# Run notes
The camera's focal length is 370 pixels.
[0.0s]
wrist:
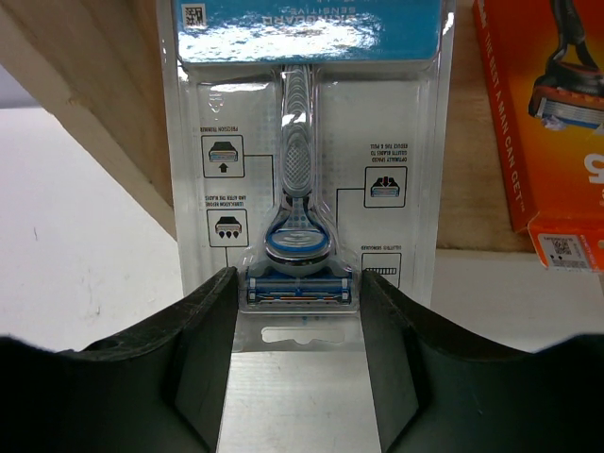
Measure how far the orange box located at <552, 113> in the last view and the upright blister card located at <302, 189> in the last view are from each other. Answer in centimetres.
Around 15.5 cm.
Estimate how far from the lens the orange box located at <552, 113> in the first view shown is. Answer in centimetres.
Around 19.7 cm.
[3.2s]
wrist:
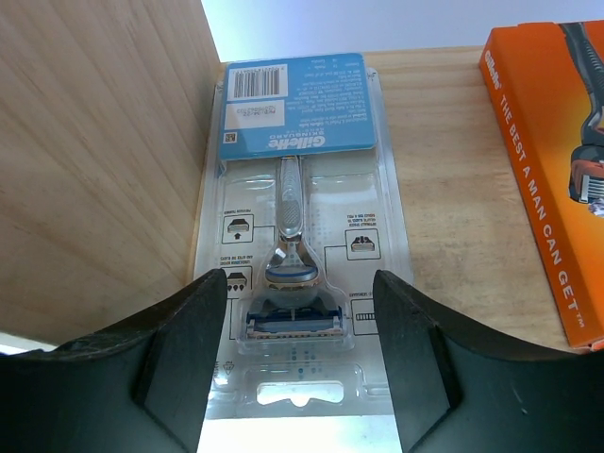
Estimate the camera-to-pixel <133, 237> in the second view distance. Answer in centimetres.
Around 13.3 cm.
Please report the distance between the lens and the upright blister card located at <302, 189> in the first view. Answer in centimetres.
Around 13.4 cm.
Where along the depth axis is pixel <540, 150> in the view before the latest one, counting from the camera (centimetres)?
Around 18.8 cm.
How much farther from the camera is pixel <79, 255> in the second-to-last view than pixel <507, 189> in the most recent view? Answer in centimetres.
23.4 cm.
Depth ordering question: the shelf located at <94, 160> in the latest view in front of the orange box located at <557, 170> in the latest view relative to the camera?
Yep.
